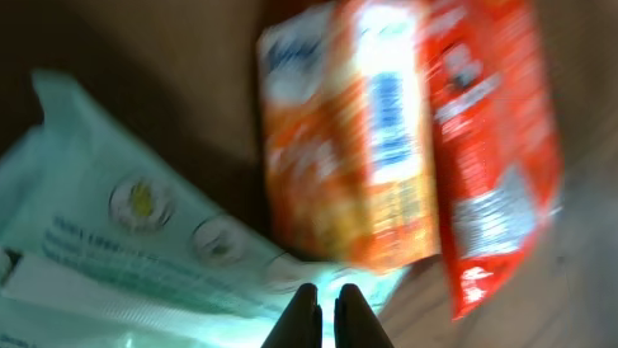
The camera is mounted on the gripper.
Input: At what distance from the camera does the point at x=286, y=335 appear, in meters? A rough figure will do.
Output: The camera is 0.07 m from the point at x=286, y=335.
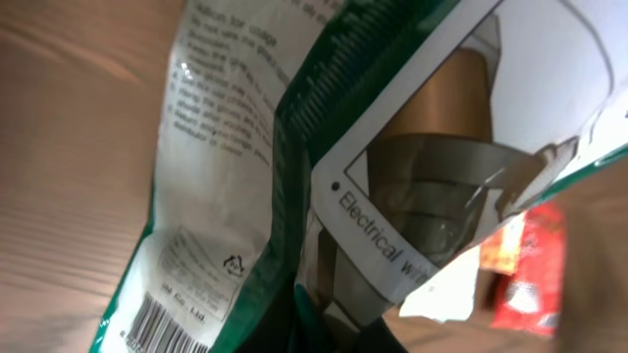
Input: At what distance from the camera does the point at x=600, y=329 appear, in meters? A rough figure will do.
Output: The camera is 0.43 m from the point at x=600, y=329.
